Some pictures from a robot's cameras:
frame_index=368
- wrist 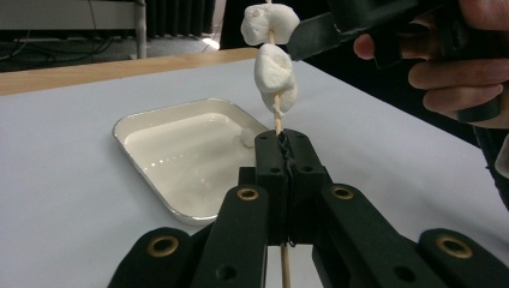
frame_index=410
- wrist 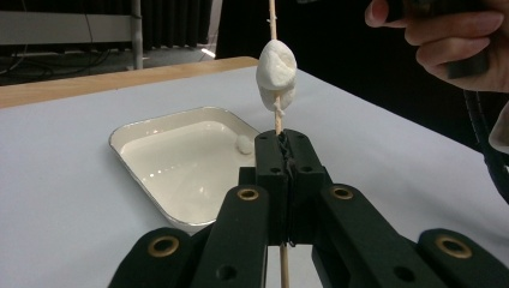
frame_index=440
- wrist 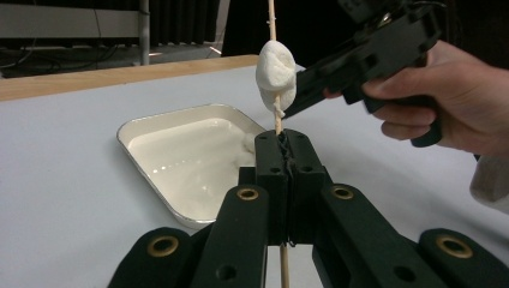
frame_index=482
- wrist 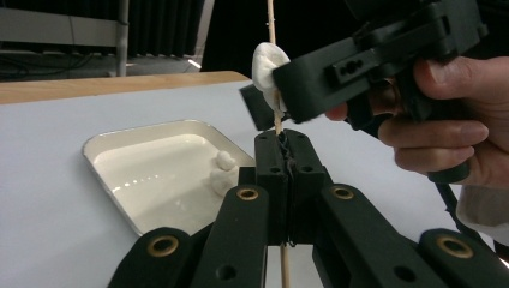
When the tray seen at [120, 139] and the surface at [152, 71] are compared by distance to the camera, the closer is the tray seen at [120, 139].
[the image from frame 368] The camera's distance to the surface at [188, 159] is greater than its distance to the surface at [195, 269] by twenty-one centimetres.
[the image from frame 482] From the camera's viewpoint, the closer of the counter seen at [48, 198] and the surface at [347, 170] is the counter seen at [48, 198].
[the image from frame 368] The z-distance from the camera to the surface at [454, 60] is eighteen centimetres.
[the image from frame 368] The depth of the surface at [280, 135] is ten centimetres.
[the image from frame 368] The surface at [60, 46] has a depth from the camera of one hundred sixty-seven centimetres.
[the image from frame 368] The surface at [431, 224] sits twenty-seven centimetres from the camera.
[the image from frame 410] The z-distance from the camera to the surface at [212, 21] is two hundred forty-five centimetres.
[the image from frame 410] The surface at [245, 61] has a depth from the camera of sixty-three centimetres.
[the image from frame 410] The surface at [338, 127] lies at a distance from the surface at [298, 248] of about twenty-five centimetres.
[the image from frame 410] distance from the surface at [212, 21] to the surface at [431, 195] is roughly two hundred fifty-three centimetres
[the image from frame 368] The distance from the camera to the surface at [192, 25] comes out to two hundred thirty-one centimetres.
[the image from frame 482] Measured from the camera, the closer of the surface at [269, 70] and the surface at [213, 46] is the surface at [269, 70].
